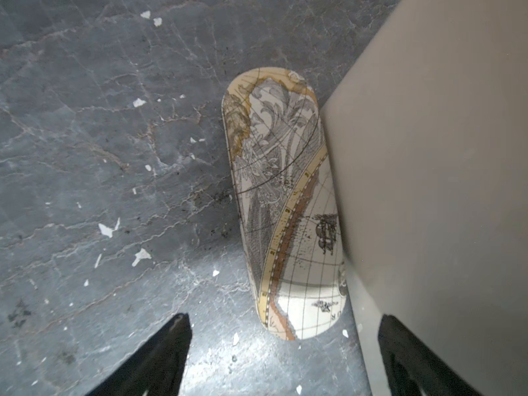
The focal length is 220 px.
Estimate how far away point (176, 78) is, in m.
0.146
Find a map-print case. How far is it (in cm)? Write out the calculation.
Location: (285, 205)
Endpoints: (239, 210), (334, 194)
Span in pixels = √((334 - 239)² + (210 - 194)²) = 96 px
True span ≈ 5.9 cm
Distance = focal length × true span / span in pixels = 220 × 5.9 / 96 = 13.5 cm
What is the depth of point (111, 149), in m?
0.135
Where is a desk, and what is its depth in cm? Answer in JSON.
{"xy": [86, 171], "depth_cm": 13.2}
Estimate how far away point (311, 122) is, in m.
0.137
